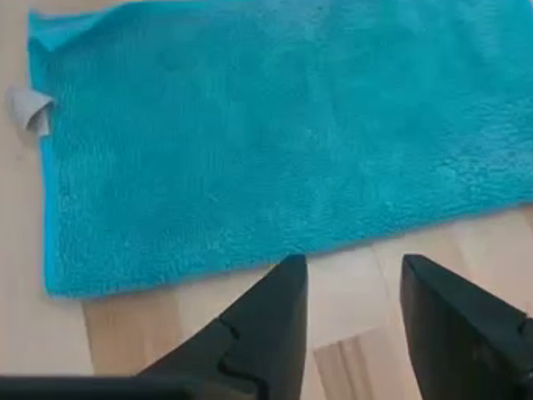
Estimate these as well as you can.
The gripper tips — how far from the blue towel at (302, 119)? 15.6 cm
